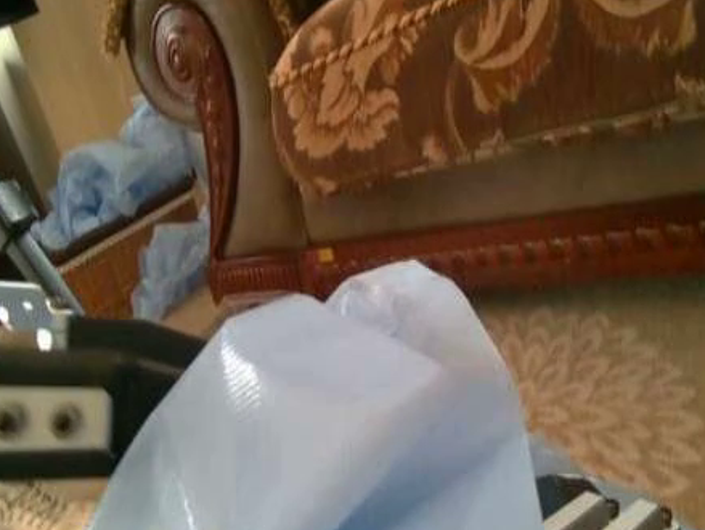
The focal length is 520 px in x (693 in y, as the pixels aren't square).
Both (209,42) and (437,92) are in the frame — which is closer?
(437,92)

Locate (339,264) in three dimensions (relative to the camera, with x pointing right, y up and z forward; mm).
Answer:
(-22, 0, 964)

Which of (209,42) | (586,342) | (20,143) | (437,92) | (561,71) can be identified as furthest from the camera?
(20,143)

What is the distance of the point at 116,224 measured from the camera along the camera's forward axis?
145.4 cm

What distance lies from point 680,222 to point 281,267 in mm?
669

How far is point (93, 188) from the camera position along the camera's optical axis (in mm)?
1513

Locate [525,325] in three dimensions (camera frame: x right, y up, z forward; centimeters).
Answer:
(30.2, -7.9, 89.3)

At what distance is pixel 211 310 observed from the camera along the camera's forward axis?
135.8 centimetres

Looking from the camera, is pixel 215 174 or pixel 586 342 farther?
pixel 215 174

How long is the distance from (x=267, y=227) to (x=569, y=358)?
56.7 cm

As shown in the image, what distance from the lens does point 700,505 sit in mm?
545

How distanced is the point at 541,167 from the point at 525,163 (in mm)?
23

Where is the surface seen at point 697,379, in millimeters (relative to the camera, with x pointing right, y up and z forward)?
(464, -116, 676)

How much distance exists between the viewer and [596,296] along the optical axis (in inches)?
34.72

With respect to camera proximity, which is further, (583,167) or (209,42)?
(209,42)

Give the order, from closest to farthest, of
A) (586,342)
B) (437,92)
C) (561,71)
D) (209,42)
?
(561,71) < (437,92) < (586,342) < (209,42)

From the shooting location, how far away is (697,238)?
696 mm

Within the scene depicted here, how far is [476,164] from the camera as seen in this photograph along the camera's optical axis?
79.1 centimetres

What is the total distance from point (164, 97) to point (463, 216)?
0.570 m

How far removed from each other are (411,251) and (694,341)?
43.6 centimetres

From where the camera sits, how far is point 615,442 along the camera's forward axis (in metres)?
0.646

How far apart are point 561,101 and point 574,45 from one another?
0.164 feet

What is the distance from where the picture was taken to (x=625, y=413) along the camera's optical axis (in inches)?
26.59
